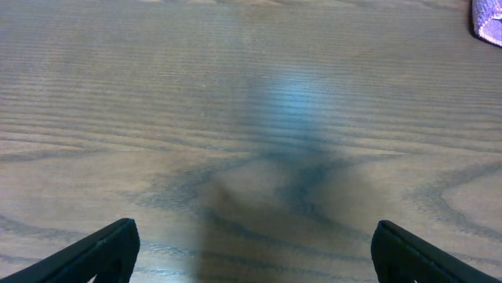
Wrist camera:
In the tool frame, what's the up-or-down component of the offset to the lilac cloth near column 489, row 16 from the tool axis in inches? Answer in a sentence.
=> To bring the jaws onto the lilac cloth near column 489, row 16 vertically in the wrist view, the gripper should travel 2.9 inches up.
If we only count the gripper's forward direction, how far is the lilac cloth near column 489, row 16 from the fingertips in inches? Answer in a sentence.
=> The along-axis distance from the fingertips to the lilac cloth near column 489, row 16 works out to 9.5 inches.
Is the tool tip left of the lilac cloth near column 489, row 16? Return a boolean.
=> true
